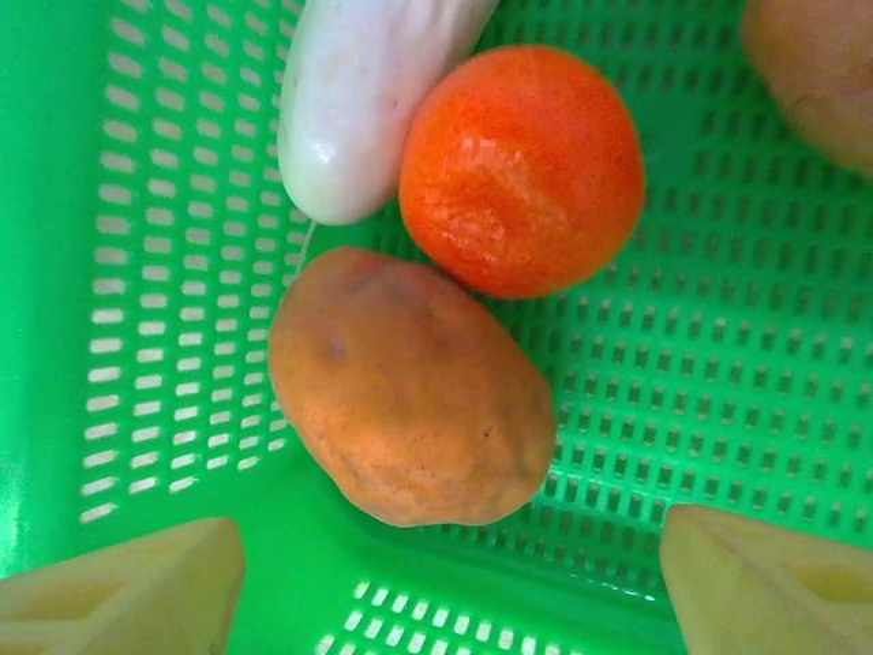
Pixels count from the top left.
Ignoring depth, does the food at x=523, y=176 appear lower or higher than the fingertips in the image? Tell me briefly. The food at x=523, y=176 is higher in the image.
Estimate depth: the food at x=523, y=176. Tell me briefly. Maybe 11.7 centimetres.
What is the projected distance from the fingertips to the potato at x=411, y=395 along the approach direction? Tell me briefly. 3.8 centimetres along the approach axis.
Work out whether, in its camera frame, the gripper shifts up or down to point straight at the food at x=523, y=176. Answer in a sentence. Go up to aim at the food at x=523, y=176.
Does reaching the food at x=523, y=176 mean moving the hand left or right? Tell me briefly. Right, judging by the image.
